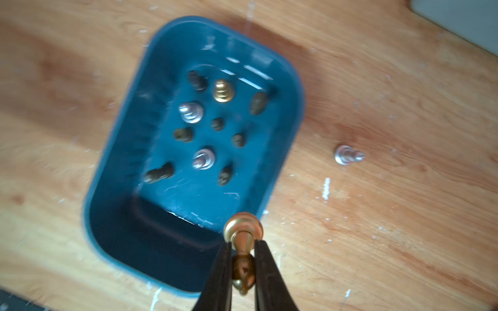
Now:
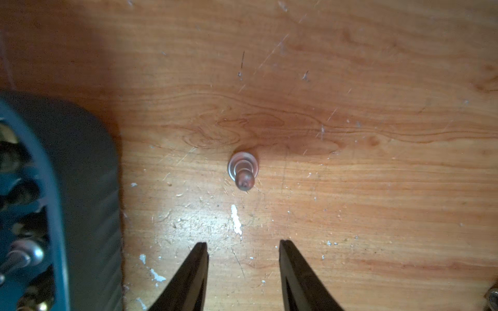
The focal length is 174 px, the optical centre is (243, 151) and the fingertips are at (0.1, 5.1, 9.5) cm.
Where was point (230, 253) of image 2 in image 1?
[314, 211]
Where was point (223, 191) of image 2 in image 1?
[324, 166]
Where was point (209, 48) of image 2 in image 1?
[344, 84]
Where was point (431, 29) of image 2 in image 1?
[467, 115]
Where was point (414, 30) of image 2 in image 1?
[457, 113]
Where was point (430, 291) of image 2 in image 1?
[444, 296]
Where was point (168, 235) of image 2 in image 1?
[280, 183]
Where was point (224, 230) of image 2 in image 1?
[316, 192]
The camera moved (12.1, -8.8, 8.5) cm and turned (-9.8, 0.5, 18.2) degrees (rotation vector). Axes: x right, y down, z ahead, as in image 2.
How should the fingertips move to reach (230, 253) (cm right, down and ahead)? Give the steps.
Match in image 1: (314, 211)
Lens distortion: small
Corrected for the turn = (314, 211) rotated by (9.8, -0.5, -18.2) degrees = (320, 156)
Disparity in y = 156 - 253 = -97 px
Pixels from centre = 156 - 151 = 5 px
Depth = (focal length · move down - pixels from centre · move ahead) / disparity = (174 · (-8.8) - 5 · 8.5) / (-97) = (-1531.2 - 42.5) / (-97) = -1573.7 / (-97) = 16.2 cm
Right of the camera ≈ -1.2 cm
Down from the camera ≈ 8.9 cm
From the fingertips = (right, down, depth) - fingertips = (-1.2, 8.9, 16.2) - (0.1, 5.1, 9.5) = (-1.3, 3.8, 6.7) cm
Would the fingertips close on that exact spot? no
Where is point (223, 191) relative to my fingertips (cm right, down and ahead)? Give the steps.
Match in image 1: (324, 166)
Lens distortion: small
Corrected for the turn = (324, 166) rotated by (9.8, -0.5, -18.2) degrees = (319, 111)
Disparity in x = 319 - 223 = 96 px
Pixels from centre = 319 - 243 = 76 px
Depth = (focal length · move right - pixels from centre · move ahead) / disparity = (174 · 12.1 - 76 · 8.5) / 96 = (2105.4 - 646) / 96 = 1459.4 / 96 = 15.2 cm
Right of the camera ≈ -1.8 cm
Down from the camera ≈ 3.2 cm
From the fingertips = (right, down, depth) - fingertips = (-1.8, 3.2, 15.2) - (0.1, 5.1, 9.5) = (-1.9, -1.9, 5.7) cm
Would the fingertips close on that exact spot? no
